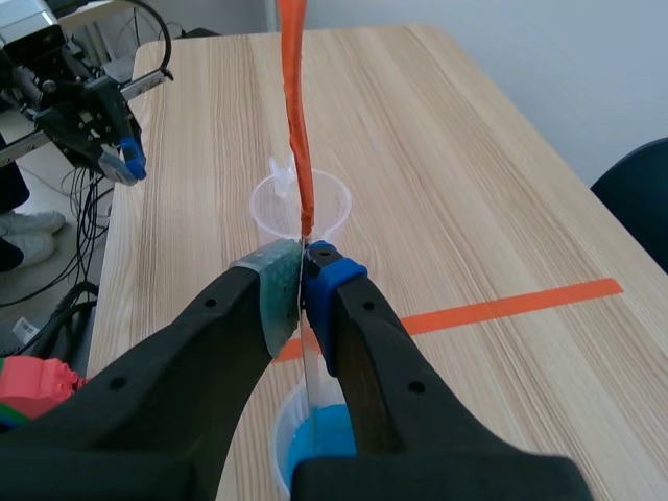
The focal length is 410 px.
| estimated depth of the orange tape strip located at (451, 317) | 16.0 inches |
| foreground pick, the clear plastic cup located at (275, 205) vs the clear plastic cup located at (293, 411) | the clear plastic cup located at (293, 411) |
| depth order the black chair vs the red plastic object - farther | the black chair |
